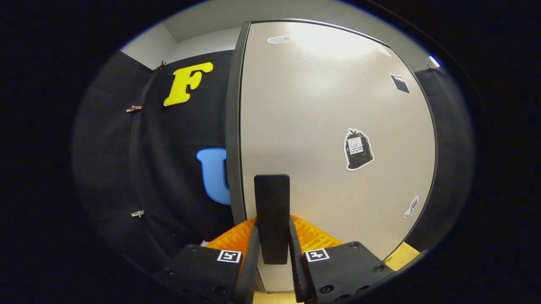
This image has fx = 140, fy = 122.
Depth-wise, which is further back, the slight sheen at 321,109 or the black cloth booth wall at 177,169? the black cloth booth wall
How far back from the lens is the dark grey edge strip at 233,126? 5.4 inches
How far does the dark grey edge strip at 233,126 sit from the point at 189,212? 26.7 inches
